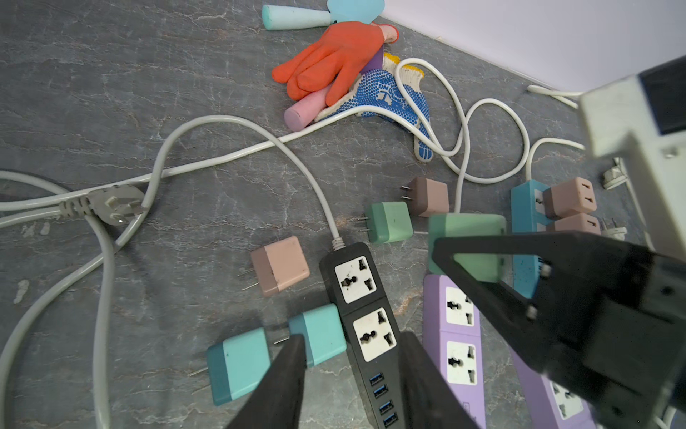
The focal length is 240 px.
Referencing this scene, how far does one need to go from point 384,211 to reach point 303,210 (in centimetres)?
9.2

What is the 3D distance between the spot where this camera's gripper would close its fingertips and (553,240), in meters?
0.108

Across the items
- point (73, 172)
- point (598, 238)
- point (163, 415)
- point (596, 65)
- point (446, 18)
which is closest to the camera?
point (598, 238)

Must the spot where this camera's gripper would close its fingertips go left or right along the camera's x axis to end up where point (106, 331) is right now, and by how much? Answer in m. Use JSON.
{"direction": "left", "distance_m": 0.165}

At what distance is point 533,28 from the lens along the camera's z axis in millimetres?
429

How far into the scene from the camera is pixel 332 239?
0.275 metres

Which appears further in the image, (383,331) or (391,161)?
(391,161)

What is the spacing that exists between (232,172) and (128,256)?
118 mm

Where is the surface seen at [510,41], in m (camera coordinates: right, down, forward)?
(0.303, -0.295, 0.449)

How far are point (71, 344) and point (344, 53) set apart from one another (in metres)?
0.377

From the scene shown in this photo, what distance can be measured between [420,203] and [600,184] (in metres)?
0.403

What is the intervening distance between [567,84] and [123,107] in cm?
76.3

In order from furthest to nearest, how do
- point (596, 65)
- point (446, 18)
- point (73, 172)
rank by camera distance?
point (596, 65) → point (446, 18) → point (73, 172)

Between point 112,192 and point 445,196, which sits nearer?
point 112,192

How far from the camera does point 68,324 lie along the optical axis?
0.196m

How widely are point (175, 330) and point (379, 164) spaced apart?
0.898ft

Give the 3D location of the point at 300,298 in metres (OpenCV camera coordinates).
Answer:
(-0.048, 0.084, 0.247)

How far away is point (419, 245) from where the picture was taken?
0.303m

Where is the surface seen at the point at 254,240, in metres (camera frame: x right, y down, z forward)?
(-0.098, 0.029, 0.253)

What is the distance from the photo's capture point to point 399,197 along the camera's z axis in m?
0.316

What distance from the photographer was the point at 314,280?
10.10 inches

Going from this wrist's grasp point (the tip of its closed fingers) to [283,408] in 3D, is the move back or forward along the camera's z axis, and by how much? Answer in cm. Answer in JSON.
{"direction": "back", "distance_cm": 2.8}

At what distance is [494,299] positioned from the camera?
0.455 ft

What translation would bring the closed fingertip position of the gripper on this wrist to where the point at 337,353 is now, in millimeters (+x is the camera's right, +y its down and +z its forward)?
(-9, 69, 124)

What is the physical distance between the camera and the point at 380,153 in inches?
13.01

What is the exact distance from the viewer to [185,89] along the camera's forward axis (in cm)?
28.5
